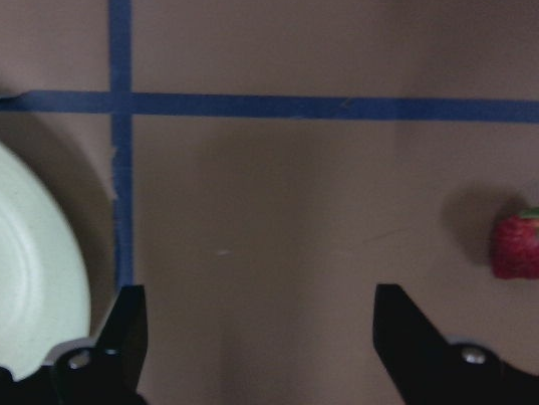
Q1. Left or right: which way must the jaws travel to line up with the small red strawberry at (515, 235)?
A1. Aligning the TCP with the small red strawberry at (515, 235) requires a shift to the right.

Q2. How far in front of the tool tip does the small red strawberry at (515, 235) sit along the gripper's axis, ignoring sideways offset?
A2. Depth-wise, along the approach, the small red strawberry at (515, 235) lies in front of the fingers by 5.5 centimeters.

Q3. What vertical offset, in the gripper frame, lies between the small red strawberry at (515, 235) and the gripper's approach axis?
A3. To line the gripper up with the small red strawberry at (515, 235) in its own frame, it must move 1.0 centimeters up.

